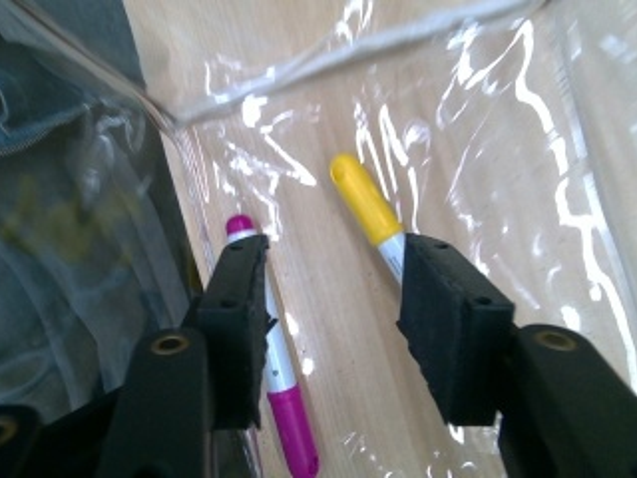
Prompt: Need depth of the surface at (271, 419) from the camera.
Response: Its depth is about 8.7 in.

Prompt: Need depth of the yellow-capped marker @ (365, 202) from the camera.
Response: Its depth is about 8.2 in.

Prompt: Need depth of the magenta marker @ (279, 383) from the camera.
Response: Its depth is about 8.2 in.

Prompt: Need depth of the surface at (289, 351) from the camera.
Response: Its depth is about 8.8 in.

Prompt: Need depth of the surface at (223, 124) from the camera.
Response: Its depth is about 9.0 in.

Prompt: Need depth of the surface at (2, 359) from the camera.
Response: Its depth is about 8.5 in.

